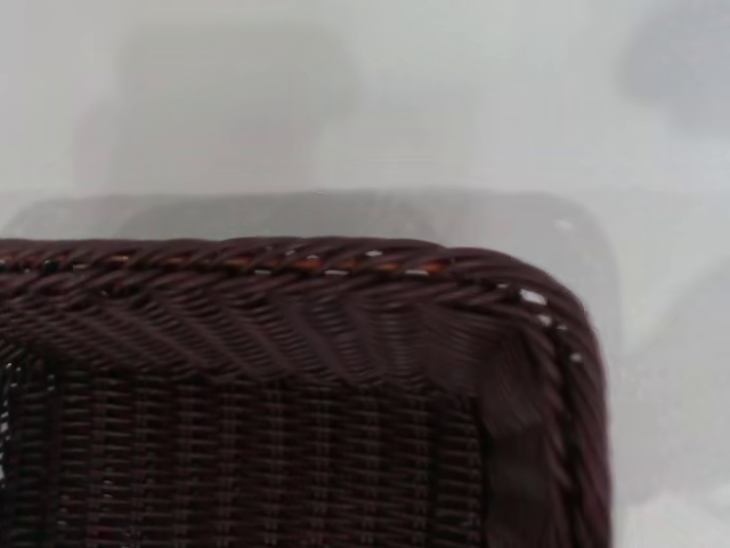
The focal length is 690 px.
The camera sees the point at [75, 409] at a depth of 31.8 centimetres.
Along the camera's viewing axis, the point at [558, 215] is 29.4 centimetres out.
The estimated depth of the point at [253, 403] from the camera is 30.7 centimetres.
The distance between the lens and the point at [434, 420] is 29.8 centimetres.
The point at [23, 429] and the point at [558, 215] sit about 25.9 centimetres from each other.
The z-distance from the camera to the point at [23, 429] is 32.0 centimetres.
